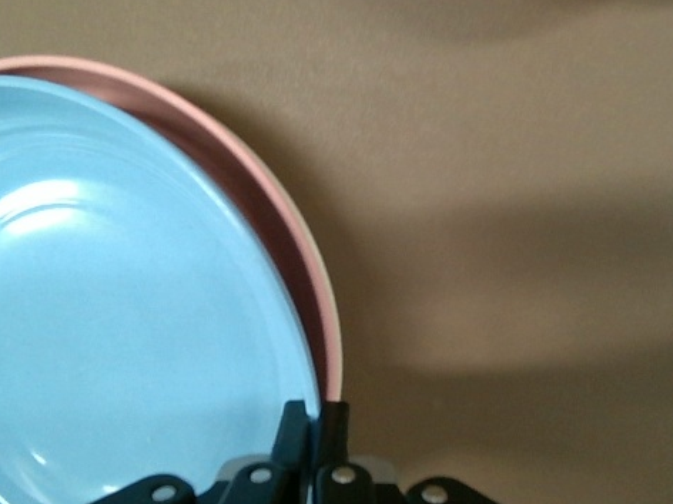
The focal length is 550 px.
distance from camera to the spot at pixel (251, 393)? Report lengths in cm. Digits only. 16.7
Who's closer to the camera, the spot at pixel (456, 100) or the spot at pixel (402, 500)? spot at pixel (402, 500)
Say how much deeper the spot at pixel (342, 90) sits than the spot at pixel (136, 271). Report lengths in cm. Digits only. 2.9
